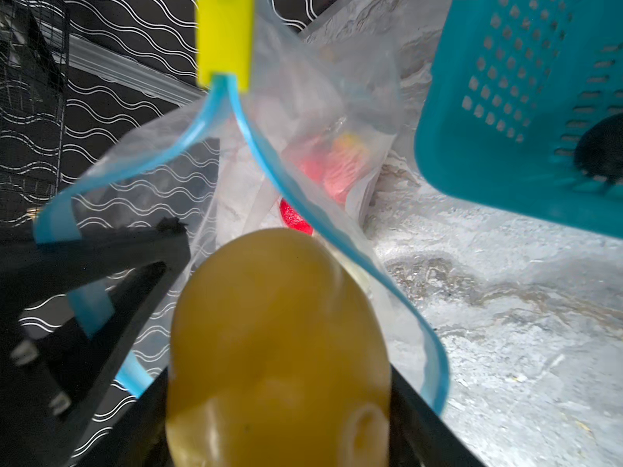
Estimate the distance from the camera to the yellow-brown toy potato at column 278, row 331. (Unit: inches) 2.6 inches
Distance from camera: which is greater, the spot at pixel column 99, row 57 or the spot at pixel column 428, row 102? The spot at pixel column 99, row 57
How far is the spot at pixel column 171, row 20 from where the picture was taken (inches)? 15.8 inches
